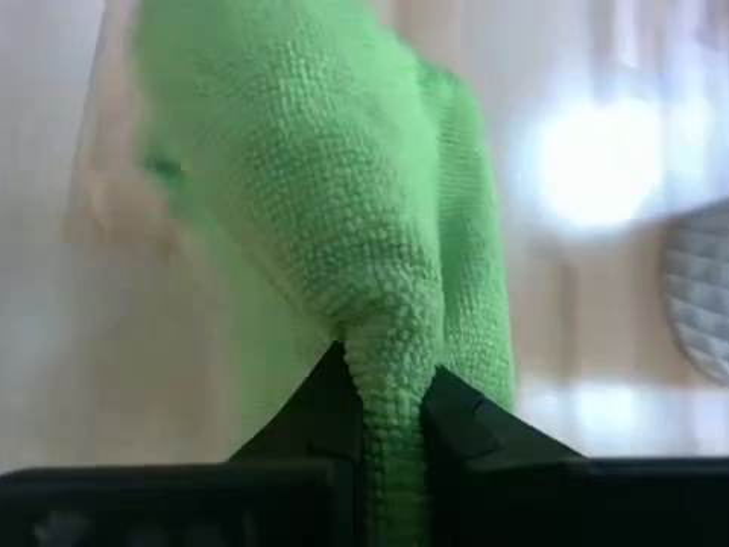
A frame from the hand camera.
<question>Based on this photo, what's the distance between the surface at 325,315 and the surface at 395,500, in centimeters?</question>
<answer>Roughly 3.4 cm.</answer>
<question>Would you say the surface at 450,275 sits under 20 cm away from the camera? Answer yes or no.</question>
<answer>Yes.</answer>
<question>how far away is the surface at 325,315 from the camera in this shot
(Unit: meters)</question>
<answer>Roughly 0.091 m.</answer>
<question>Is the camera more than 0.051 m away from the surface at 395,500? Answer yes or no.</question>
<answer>Yes.</answer>
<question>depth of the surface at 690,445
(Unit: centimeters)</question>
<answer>Roughly 31.4 cm.</answer>
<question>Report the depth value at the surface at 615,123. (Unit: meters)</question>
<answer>Roughly 0.332 m.</answer>
